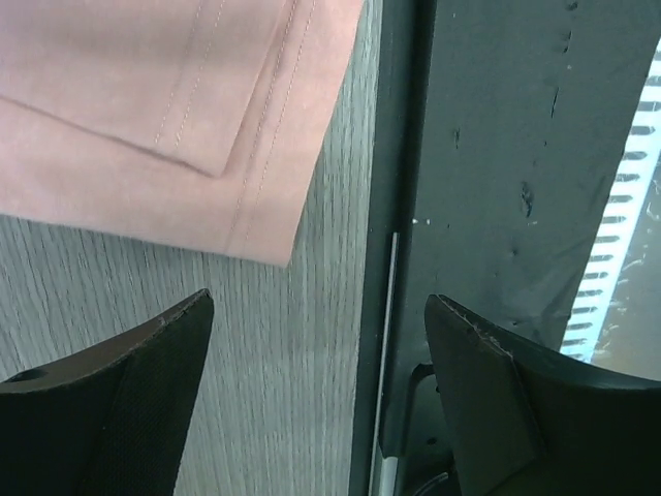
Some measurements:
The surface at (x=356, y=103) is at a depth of 0.166m.
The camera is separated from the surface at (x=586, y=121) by 0.184m.
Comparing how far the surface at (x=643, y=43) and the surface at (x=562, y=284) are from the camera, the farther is the surface at (x=562, y=284).
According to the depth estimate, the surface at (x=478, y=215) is 0.194m from the camera.
